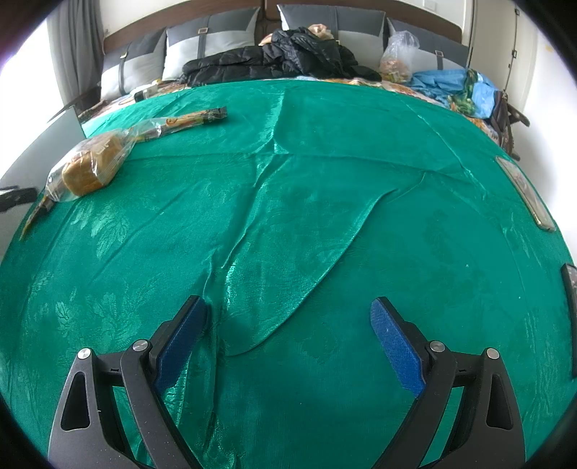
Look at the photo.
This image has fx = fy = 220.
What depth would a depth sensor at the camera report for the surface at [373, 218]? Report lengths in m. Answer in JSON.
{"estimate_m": 0.15}
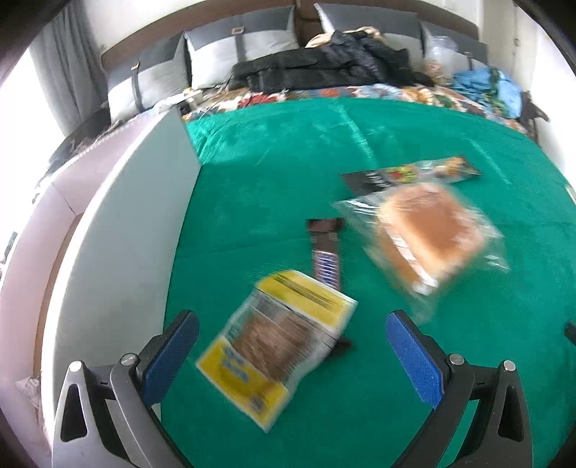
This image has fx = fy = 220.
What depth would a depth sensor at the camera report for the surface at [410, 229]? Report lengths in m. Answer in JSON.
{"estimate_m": 0.12}
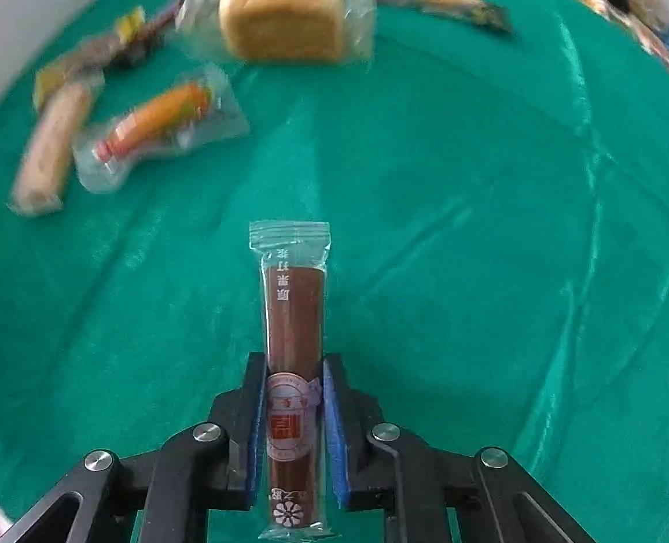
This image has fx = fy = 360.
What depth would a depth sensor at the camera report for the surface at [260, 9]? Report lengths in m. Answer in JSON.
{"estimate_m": 0.15}
